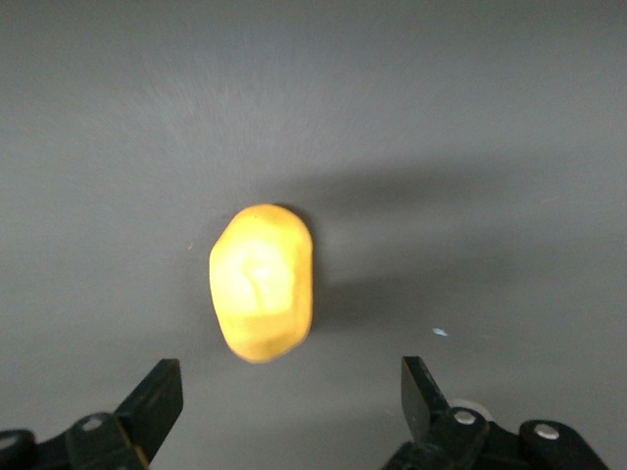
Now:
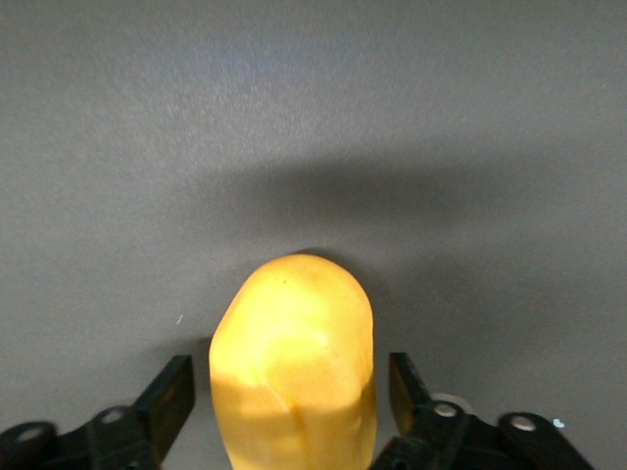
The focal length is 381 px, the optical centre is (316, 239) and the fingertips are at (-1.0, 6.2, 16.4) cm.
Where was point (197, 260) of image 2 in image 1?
[204, 208]
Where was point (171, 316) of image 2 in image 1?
[184, 245]
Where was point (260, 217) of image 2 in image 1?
[246, 182]
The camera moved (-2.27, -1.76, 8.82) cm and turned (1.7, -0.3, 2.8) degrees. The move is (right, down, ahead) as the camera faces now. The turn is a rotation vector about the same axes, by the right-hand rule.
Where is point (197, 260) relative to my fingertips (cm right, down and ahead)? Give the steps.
Same point in image 1: (204, 208)
Lens distortion: small
With the camera's turn undone = (204, 208) rotated by (-1.7, 0.3, -2.8) degrees = (205, 225)
Disparity in y = 225 − 260 = -35 px
Pixels from centre = 225 − 239 = -14 px
Depth = (focal length × move down − pixels from centre × move ahead) ÷ disparity = (381 × (-1.76) − (-14) × 8.82) ÷ (-35) = (-670.56 − (-123.48)) ÷ (-35) = -547.08 ÷ (-35) = 15.6 cm
Right of the camera = (x − centre x) × depth ÷ focal length = (197 − 316) × 15.6 ÷ 381 = -4.9 cm
Down from the camera = (y − centre y) × depth ÷ focal length = (260 − 239) × 15.6 ÷ 381 = 0.9 cm
From the fingertips = (right, down, depth) − fingertips = (-4.9, 0.9, 15.6) − (-1.0, 6.2, 16.4) = (-3.9, -5.3, -0.8) cm
Between the fingers? no
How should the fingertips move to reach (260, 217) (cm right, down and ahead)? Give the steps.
Same point in image 1: (246, 182)
Lens distortion: small
With the camera's turn undone = (246, 182) rotated by (-1.7, 0.3, -2.8) degrees = (246, 197)
Disparity in y = 197 − 217 = -20 px
Pixels from centre = 197 − 239 = -42 px
Depth = (focal length × move down − pixels from centre × move ahead) ÷ disparity = (381 × (-1.76) − (-42) × 8.82) ÷ (-20) = (-670.56 − (-370.44)) ÷ (-20) = -300.12 ÷ (-20) = 15.0 cm
Right of the camera = (x − centre x) × depth ÷ focal length = (260 − 316) × 15.0 ÷ 381 = -2.2 cm
Down from the camera = (y − centre y) × depth ÷ focal length = (217 − 239) × 15.0 ÷ 381 = -0.9 cm
From the fingertips = (right, down, depth) − fingertips = (-2.2, -0.9, 15.0) − (-1.0, 6.2, 16.4) = (-1.2, -7.1, -1.4) cm
Between the fingers? no
